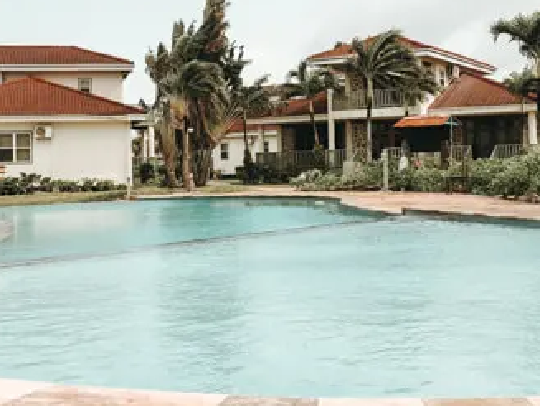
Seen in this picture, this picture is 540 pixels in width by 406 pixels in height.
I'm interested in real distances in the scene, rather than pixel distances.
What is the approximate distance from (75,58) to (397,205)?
71.9 ft

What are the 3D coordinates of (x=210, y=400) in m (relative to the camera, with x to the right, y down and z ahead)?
(-0.20, 0.65, 2.59)

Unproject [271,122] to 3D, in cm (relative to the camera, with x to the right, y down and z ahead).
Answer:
(6, -412, 3820)

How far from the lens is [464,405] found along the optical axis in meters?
2.51

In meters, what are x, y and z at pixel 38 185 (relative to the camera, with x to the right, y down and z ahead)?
(-8.23, -0.64, 26.54)

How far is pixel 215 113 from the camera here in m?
29.3

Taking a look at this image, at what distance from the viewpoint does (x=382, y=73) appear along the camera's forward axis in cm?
2886

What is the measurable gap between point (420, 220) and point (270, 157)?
2171 centimetres

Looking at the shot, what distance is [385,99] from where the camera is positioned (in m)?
33.4

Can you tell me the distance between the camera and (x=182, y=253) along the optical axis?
10.6m

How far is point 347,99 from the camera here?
33.5 meters

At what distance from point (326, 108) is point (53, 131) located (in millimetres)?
13411

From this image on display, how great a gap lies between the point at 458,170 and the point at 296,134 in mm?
16806

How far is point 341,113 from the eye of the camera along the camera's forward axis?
34048mm

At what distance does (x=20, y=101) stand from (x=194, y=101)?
6.56 meters

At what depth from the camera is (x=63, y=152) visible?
27689 mm

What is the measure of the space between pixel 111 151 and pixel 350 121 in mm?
11938

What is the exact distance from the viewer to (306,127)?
37500 millimetres
